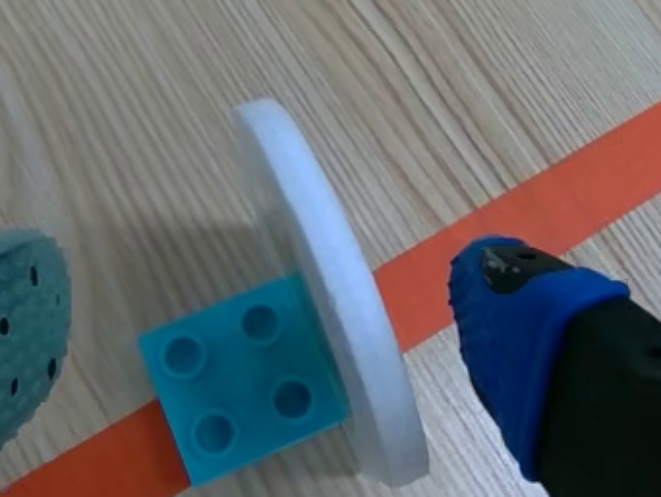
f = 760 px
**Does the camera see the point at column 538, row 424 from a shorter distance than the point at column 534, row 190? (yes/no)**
Yes.

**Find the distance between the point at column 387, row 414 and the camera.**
11.2 cm.

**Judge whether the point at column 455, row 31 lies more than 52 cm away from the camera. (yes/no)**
No.

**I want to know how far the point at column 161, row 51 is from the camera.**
20.1 cm.

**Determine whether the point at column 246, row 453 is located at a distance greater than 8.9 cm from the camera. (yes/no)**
Yes.

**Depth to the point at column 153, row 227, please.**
18.8 cm.

